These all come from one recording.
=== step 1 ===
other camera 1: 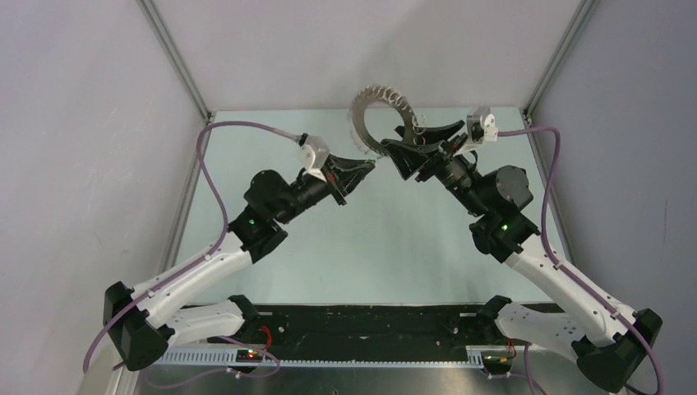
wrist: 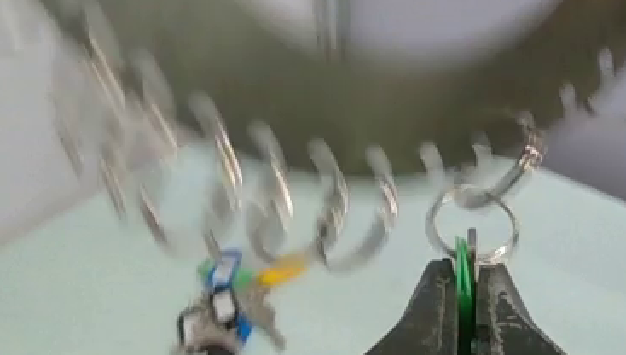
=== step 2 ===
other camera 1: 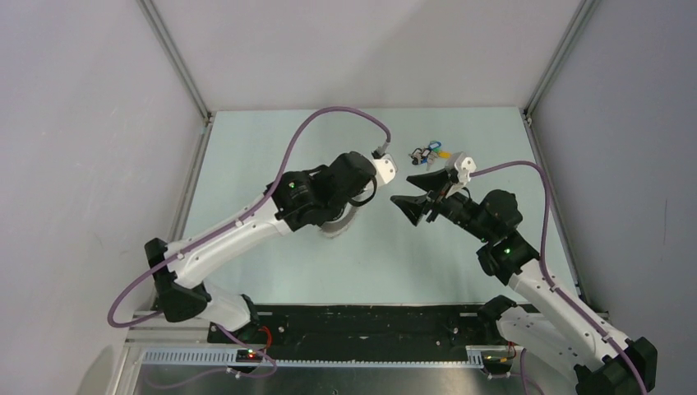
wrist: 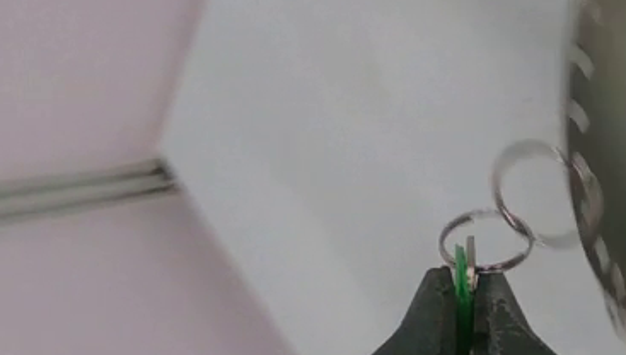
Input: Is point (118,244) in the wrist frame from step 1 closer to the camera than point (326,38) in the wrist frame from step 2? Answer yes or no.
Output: no
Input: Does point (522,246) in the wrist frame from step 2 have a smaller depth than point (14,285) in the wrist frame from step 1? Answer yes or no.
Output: yes
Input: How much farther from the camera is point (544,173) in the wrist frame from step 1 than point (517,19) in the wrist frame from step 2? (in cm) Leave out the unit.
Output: 33.2
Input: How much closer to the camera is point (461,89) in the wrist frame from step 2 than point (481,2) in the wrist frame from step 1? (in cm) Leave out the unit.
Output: 30.9
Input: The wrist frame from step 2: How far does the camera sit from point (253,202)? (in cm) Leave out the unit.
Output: 72.8
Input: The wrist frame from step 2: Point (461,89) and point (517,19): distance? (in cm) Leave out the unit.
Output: 6.7
